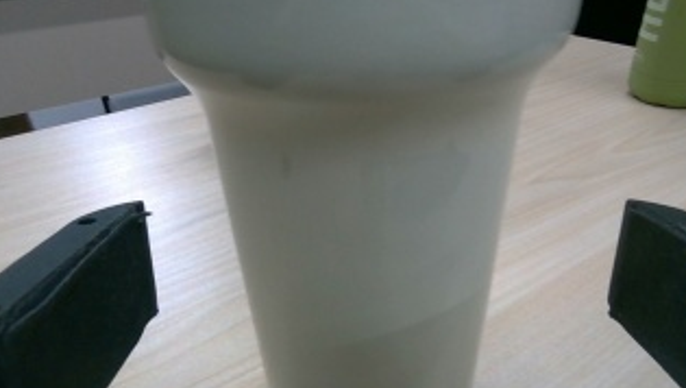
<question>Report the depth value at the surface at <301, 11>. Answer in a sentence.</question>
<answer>Relative to the camera, the surface at <301, 11> sits at a depth of 7cm.</answer>
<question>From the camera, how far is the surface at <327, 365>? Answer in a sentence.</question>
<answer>Relative to the camera, the surface at <327, 365> sits at a depth of 12cm.</answer>
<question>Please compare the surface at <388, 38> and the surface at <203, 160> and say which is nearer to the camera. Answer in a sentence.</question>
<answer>Measured from the camera, the closer of the surface at <388, 38> and the surface at <203, 160> is the surface at <388, 38>.</answer>
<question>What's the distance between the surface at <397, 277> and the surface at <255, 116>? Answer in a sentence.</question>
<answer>The surface at <397, 277> and the surface at <255, 116> sit about 5cm from each other.</answer>
